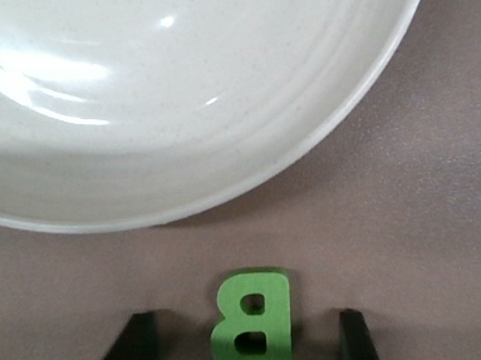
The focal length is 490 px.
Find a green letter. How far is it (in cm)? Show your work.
Pixel: (251, 339)
Edge pixels: (219, 322), (290, 322)
Apparent span = 290 − 219 = 71 px
Real span ≈ 2.2 cm
Distance from the camera = focal length × real span ÷ apparent span = 490 × 2.2 ÷ 71 = 15.2 cm
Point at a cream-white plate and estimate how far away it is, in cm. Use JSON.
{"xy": [119, 35], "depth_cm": 15.6}
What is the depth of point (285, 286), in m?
0.152
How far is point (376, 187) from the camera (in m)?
0.154
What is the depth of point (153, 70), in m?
0.155
